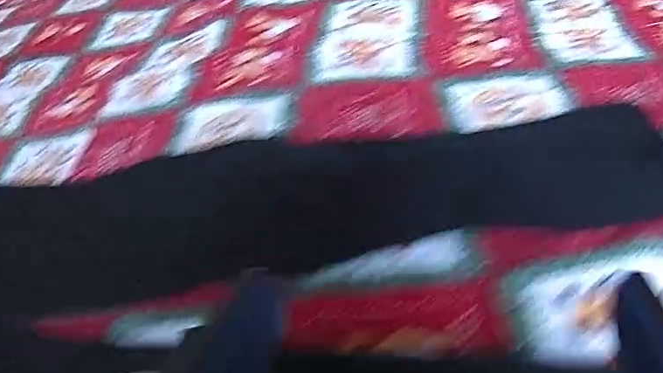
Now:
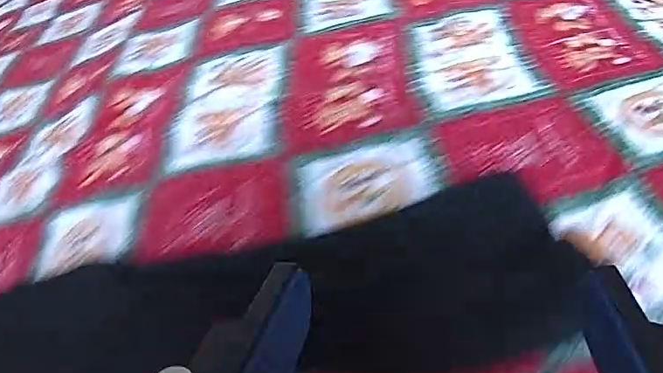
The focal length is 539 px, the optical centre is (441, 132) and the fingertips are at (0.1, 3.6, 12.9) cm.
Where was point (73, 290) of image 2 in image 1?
[223, 162]
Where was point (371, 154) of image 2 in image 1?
[509, 83]
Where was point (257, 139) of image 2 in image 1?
[400, 64]
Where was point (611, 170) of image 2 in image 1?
out of view
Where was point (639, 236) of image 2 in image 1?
out of view
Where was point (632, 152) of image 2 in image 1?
out of view
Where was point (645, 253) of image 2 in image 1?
out of view
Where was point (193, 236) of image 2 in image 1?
[351, 127]
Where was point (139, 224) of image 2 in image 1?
[291, 117]
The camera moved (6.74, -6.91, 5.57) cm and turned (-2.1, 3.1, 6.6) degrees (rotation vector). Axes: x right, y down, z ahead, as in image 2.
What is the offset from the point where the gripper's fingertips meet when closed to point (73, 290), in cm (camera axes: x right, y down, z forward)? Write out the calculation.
Same point in image 1: (223, 162)
Lens distortion: too large to triangulate
Depth: about 25.5 cm
Right of the camera: about -21.8 cm
Down from the camera: about 9.4 cm
Offset = (right, down, depth) - fingertips = (-21.8, 9.4, 25.5) - (0.1, 3.6, 12.9) = (-21.9, 5.8, 12.6) cm
If I closed now, would that point be between the fingertips? no
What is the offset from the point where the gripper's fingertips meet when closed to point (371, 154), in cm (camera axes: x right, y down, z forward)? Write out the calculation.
Same point in image 1: (509, 83)
Lens distortion: small
Without the rotation = (509, 83) rotated by (2.1, -3.1, -6.6) degrees = (473, 58)
Parallax in x = 473 - 371 = 102 px
Pixels from centre = 473 - 441 = 32 px
Depth = (focal length * move right - pixels from centre * move ahead) / parallax = (539 * 6.74 - 32 * 5.57) / 102 = (3632.86 - 178.24) / 102 = 3454.62 / 102 = 33.9 cm
Right of the camera = (x - centre x) * depth / focal length = (371 - 441) * 33.9 / 539 = -4.4 cm
Down from the camera = (y - centre y) * depth / focal length = (154 - 132) * 33.9 / 539 = 1.4 cm
Offset = (right, down, depth) - fingertips = (-4.4, 1.4, 33.9) - (0.1, 3.6, 12.9) = (-4.5, -2.2, 21.0) cm
If I closed now, would that point be between the fingertips? no
